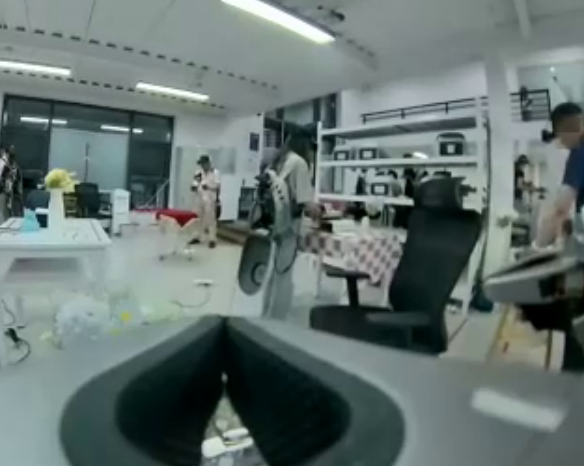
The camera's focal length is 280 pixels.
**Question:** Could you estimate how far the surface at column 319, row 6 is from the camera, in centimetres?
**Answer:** 229.3 centimeters

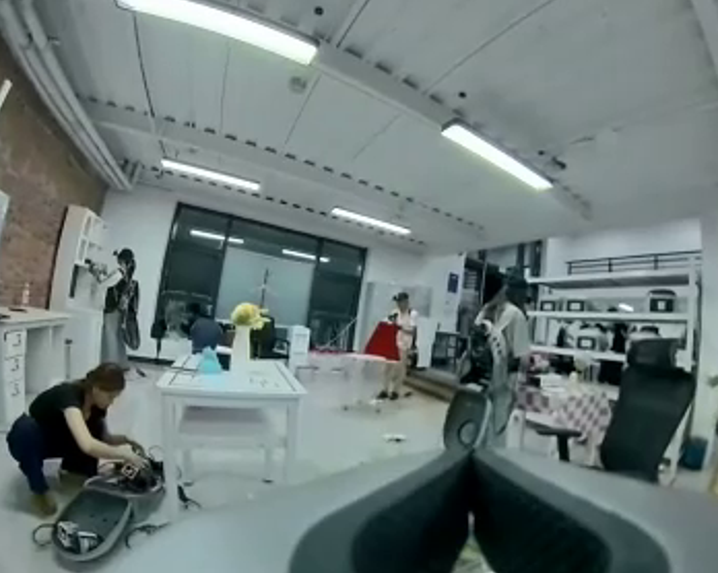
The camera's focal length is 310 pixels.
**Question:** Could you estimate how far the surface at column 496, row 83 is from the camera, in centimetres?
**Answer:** 188.6 centimeters

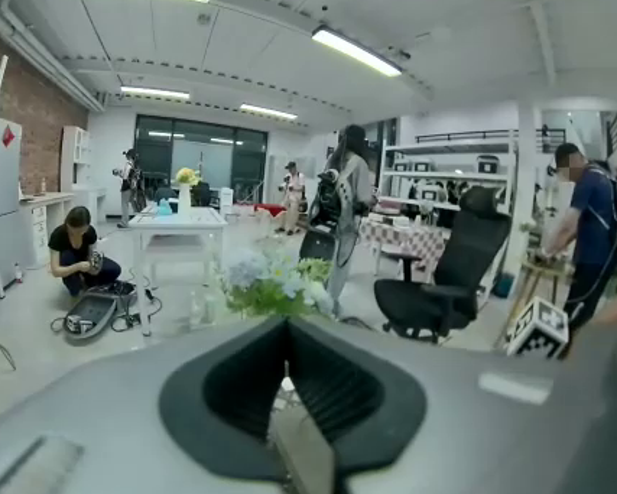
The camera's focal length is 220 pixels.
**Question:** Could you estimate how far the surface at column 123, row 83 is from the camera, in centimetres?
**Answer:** 248.3 centimeters

